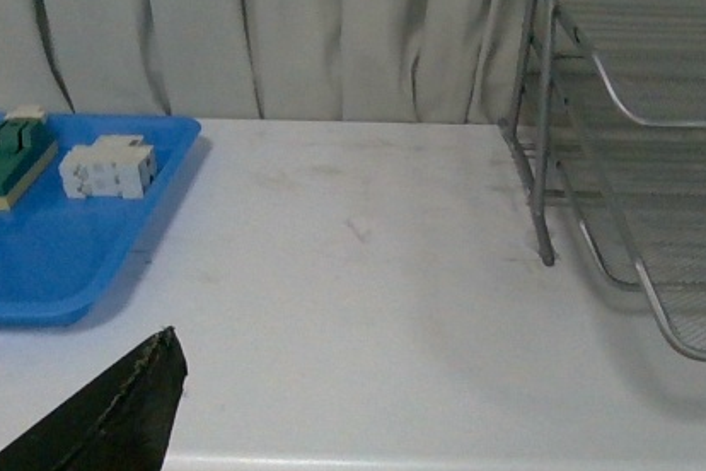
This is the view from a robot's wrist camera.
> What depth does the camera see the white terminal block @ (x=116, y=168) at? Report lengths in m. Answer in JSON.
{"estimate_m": 0.619}
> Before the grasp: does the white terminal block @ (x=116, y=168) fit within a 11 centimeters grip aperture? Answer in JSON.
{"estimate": true}
